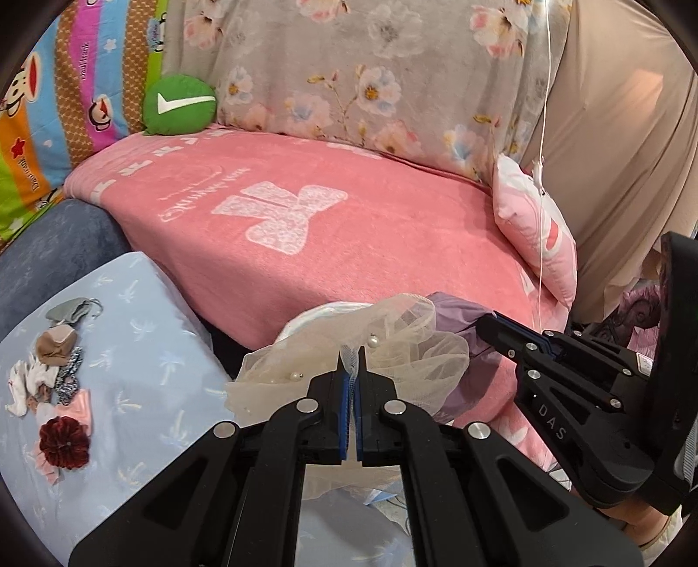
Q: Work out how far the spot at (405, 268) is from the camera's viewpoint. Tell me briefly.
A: Around 46.3 centimeters.
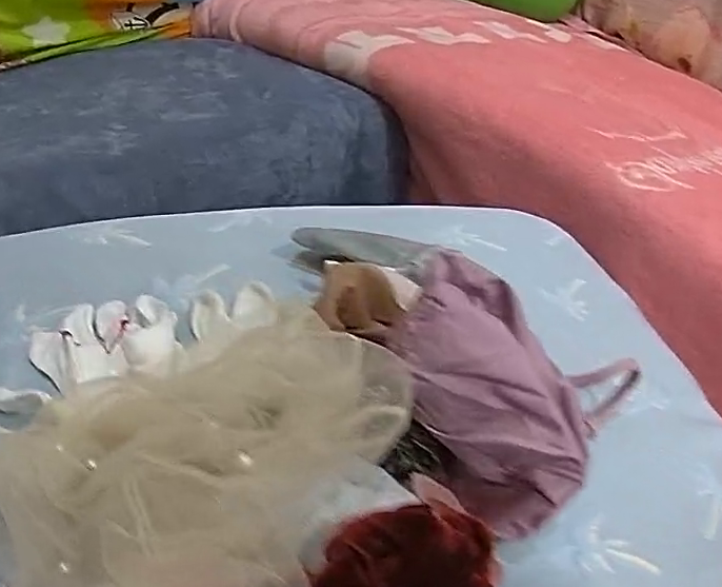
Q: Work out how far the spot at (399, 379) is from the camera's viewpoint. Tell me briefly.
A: Around 23.2 centimeters.
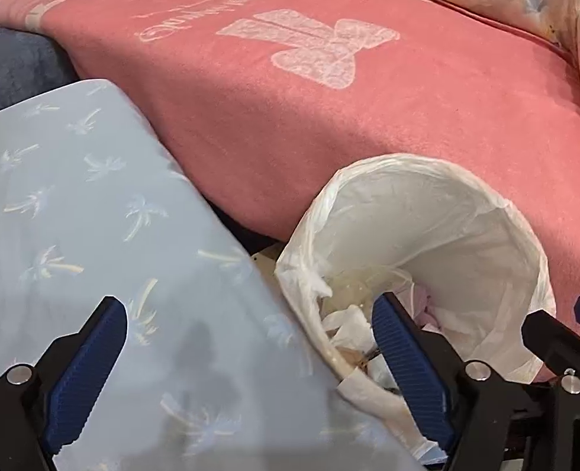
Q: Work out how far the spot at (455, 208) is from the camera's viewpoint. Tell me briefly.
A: Around 36.6 centimeters.
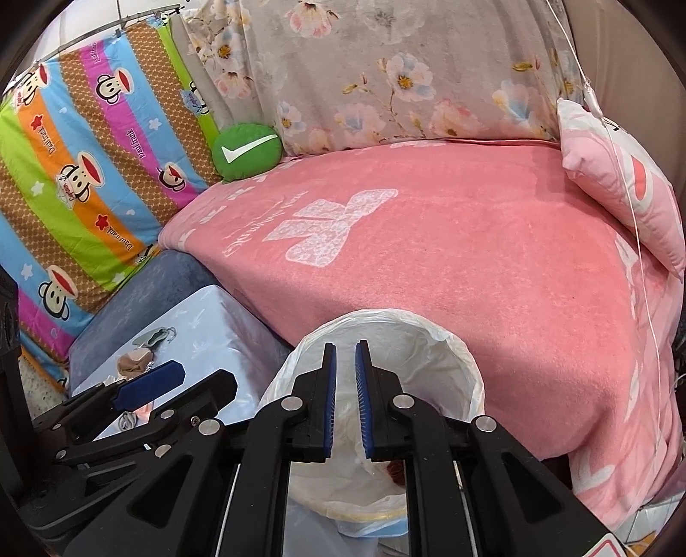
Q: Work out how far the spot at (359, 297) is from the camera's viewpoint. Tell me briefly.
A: Around 36.1 centimeters.
